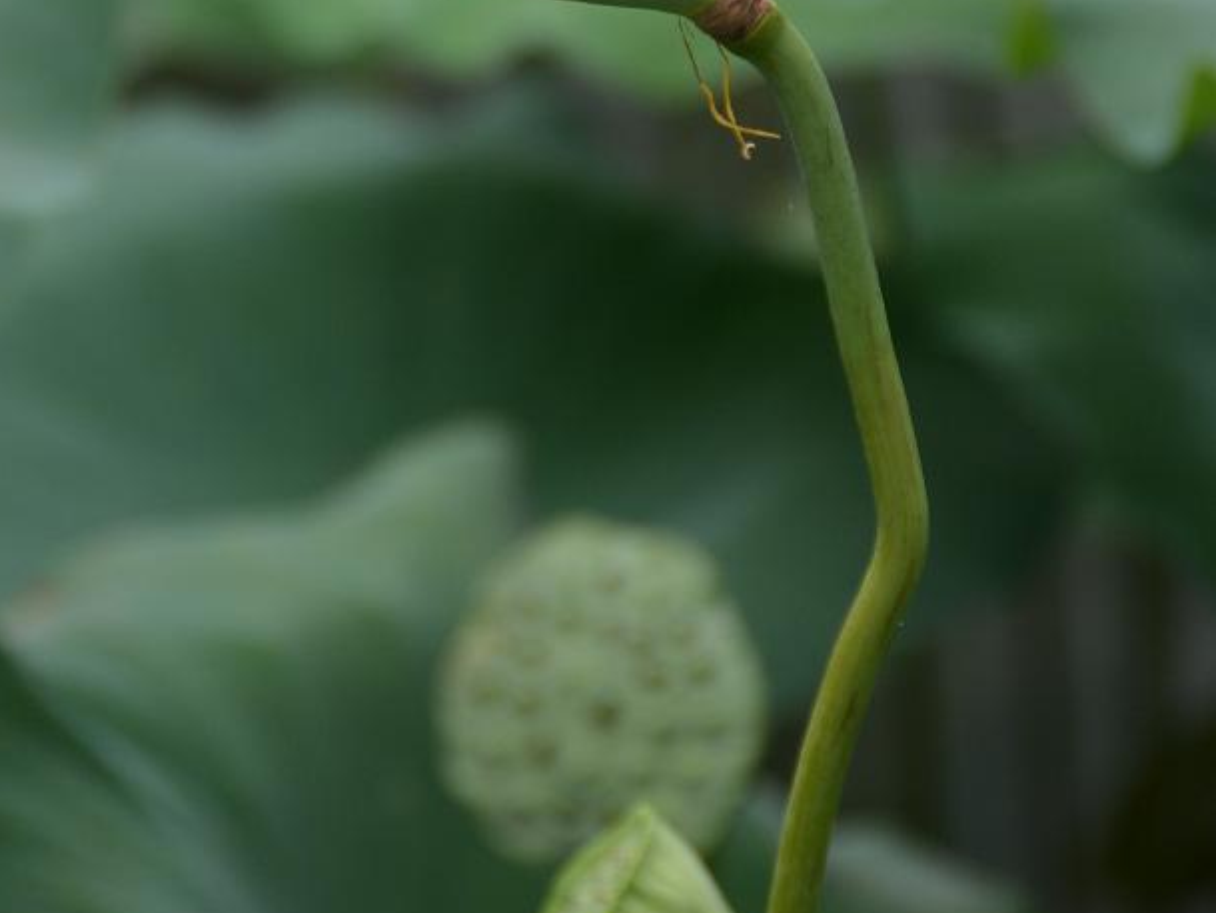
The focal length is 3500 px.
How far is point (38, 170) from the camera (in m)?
1.10
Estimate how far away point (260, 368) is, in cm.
156.5
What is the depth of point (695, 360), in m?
1.59
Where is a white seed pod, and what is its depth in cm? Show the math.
Pixel: (598, 692)
Edges: (482, 824), (711, 562)
Apparent size = sqrt((711 - 482)^2 + (824 - 562)^2) = 348 px
Physical size: about 10.8 cm
Depth = focal length * physical size / apparent size = 3500 * 10.8 / 348 = 108.6 cm
